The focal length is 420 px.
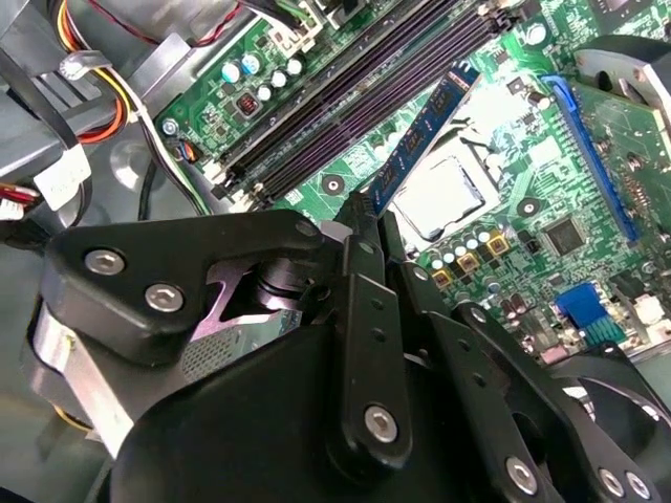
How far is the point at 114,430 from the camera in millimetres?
68

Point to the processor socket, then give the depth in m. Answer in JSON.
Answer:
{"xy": [445, 195], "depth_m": 0.217}

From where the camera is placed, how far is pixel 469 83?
5.41 inches

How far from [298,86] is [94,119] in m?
0.087

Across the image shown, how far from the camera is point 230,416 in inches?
2.52

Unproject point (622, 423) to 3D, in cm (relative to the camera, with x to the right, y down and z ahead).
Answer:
(13.1, 8.0, 18.7)

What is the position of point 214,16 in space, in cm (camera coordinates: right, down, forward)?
(-5.5, -10.7, 19.0)

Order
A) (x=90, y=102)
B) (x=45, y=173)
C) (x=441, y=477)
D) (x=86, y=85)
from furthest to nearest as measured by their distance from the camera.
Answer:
(x=86, y=85), (x=90, y=102), (x=45, y=173), (x=441, y=477)

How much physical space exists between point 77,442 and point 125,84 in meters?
0.170

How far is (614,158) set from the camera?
17.9cm

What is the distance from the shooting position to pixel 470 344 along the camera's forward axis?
0.095 meters

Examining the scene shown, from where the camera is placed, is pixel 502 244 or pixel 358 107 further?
pixel 502 244

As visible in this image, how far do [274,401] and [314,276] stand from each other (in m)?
0.050

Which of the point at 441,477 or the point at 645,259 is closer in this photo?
the point at 441,477

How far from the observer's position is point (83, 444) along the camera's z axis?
0.653ft

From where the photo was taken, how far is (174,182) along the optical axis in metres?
0.219

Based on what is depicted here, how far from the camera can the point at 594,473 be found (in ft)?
0.257
